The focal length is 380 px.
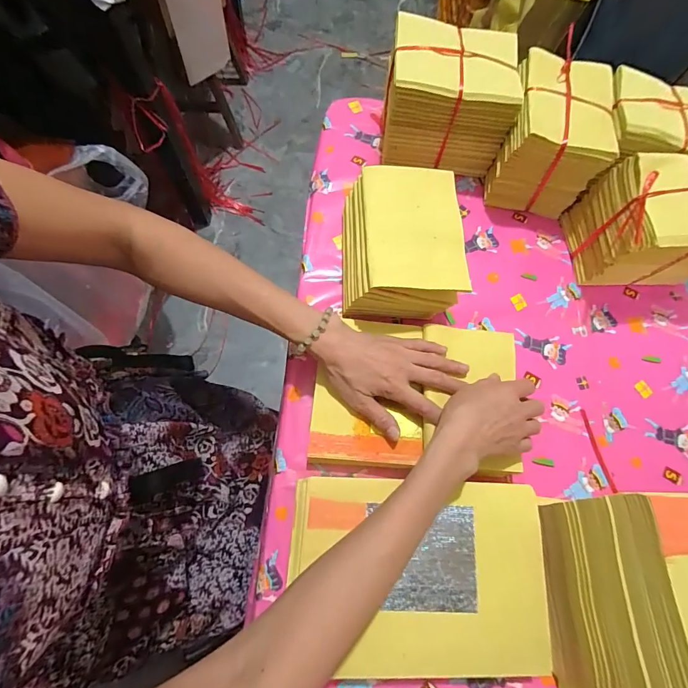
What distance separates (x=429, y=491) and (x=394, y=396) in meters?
0.11

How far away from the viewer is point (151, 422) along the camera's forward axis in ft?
1.57

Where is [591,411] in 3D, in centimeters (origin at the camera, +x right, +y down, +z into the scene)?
(32.0, 8.6, 47.5)

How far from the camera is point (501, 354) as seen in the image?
1.462ft

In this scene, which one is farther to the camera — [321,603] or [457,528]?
[457,528]

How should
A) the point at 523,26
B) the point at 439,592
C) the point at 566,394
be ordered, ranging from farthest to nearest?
the point at 523,26 > the point at 566,394 > the point at 439,592

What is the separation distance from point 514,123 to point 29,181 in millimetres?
519

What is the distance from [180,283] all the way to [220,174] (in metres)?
1.24

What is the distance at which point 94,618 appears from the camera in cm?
40.5

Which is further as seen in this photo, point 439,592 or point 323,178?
point 323,178

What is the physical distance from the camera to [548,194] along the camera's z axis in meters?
0.51

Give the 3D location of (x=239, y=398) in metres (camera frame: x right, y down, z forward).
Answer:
(-0.166, 0.086, 0.628)

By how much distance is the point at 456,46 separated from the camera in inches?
17.70

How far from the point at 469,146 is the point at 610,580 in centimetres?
51.9

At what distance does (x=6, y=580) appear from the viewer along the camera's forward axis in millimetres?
224

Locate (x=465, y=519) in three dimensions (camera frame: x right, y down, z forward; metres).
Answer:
(0.123, 0.176, 0.382)

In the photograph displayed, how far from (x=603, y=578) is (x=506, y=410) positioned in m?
0.16

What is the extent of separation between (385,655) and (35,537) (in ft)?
0.95

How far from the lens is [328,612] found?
27.1 cm

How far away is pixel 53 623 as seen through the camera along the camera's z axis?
254mm

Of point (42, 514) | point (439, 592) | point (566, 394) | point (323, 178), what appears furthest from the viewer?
point (323, 178)

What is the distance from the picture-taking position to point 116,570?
41.3 cm
